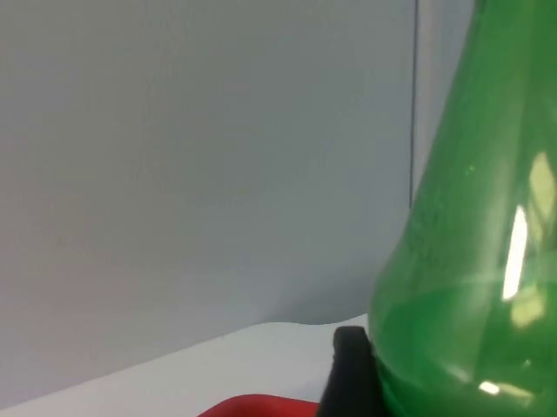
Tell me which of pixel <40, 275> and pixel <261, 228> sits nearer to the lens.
Pixel <40, 275>
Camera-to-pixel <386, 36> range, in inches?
Approx. 13.5 inches
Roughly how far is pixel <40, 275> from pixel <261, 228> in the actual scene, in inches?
Approx. 5.4 inches
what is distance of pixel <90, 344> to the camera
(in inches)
Approx. 13.2 inches
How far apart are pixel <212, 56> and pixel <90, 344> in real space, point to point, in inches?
Approx. 7.6 inches
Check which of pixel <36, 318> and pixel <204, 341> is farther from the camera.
Pixel <204, 341>
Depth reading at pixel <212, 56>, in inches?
Approx. 11.9 inches
